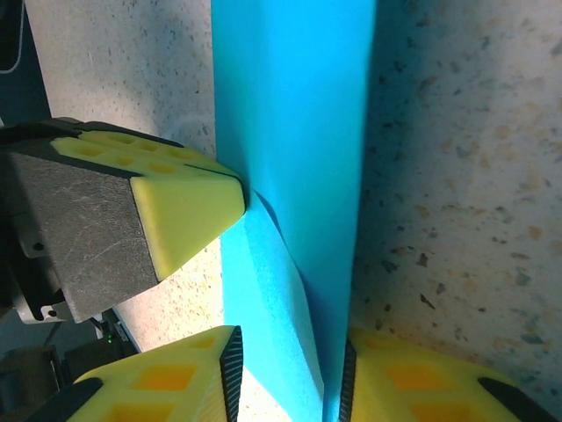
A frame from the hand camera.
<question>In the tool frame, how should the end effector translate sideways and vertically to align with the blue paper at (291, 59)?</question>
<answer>Right by 0.1 centimetres; up by 6.9 centimetres</answer>
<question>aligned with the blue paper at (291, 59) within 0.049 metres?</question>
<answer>No</answer>
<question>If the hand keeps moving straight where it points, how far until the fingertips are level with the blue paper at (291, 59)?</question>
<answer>3.0 centimetres</answer>
